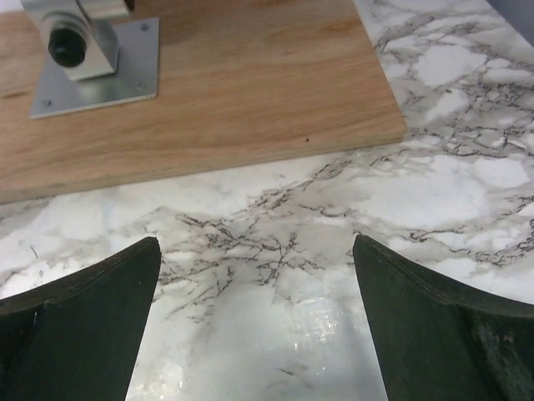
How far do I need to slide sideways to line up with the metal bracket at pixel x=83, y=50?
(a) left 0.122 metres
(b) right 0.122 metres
a

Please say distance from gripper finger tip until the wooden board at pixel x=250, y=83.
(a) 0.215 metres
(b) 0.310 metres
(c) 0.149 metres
c

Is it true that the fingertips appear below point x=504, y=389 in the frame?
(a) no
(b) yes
a

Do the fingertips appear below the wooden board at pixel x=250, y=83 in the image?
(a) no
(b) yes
b

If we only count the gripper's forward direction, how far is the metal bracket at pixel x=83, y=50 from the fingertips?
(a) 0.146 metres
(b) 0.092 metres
a

